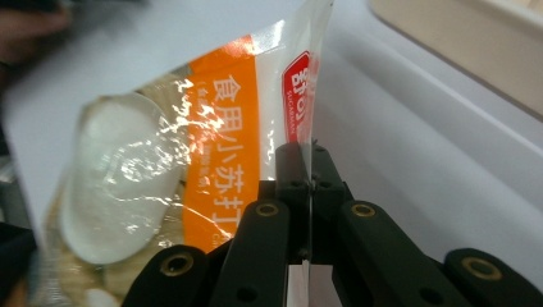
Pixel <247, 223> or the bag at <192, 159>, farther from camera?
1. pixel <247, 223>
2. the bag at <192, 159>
2

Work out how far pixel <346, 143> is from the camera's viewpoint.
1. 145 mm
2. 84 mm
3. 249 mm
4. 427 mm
1

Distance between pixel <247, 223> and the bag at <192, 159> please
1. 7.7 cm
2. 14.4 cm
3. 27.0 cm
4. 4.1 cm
1

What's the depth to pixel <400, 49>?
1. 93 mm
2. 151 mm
2

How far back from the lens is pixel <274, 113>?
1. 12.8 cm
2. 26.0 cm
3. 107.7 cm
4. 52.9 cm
1

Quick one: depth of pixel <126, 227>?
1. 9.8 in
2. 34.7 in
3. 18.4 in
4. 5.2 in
4

